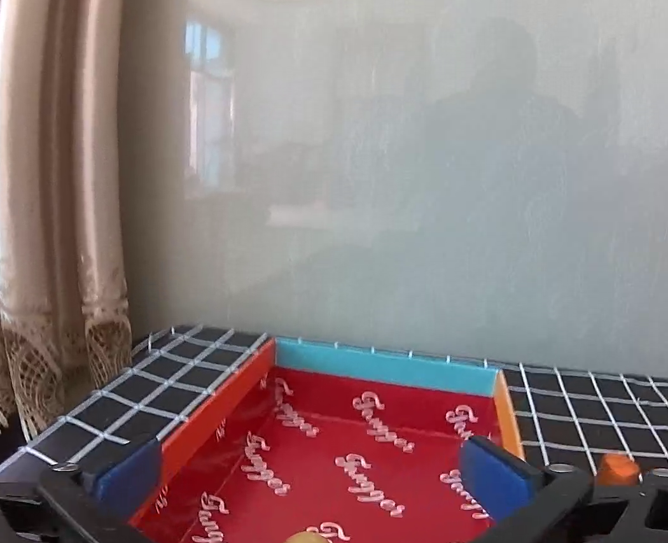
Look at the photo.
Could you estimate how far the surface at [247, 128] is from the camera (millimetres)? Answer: 525 millimetres.
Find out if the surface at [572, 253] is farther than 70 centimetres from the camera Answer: No.
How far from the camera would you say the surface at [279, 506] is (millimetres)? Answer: 245 millimetres.
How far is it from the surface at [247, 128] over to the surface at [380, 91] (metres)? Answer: 0.156 metres.
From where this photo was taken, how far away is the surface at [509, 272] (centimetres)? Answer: 49.0 centimetres.
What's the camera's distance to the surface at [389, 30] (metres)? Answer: 0.469 metres.
